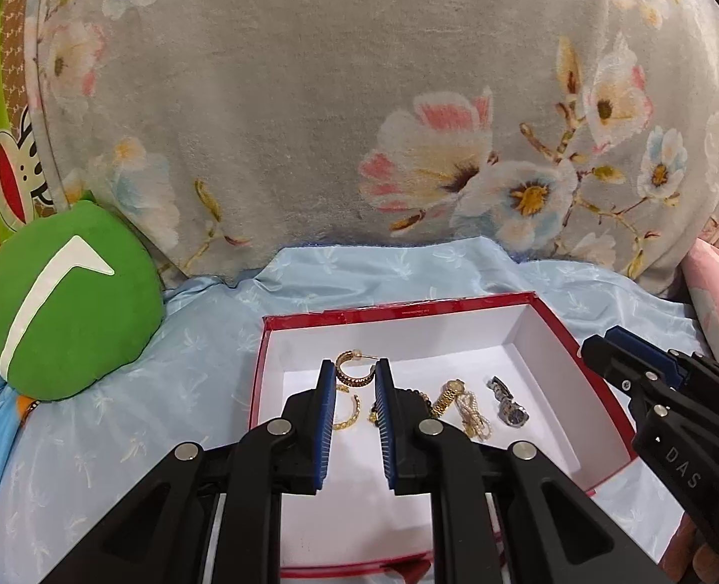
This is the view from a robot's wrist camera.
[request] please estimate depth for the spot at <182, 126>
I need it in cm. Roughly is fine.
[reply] The spot at <182, 126> lies at roughly 30 cm from the camera.
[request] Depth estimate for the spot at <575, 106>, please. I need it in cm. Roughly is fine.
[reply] The estimated depth of the spot at <575, 106> from the camera is 28 cm.
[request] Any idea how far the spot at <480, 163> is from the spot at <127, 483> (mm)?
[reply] As the crow flies, the spot at <480, 163> to the spot at <127, 483> is 585 mm.
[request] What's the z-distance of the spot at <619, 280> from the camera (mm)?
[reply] The depth of the spot at <619, 280> is 447 mm.
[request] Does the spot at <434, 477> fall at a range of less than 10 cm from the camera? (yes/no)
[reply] Yes.
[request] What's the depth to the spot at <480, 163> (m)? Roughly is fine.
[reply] The spot at <480, 163> appears at a camera distance of 0.37 m.
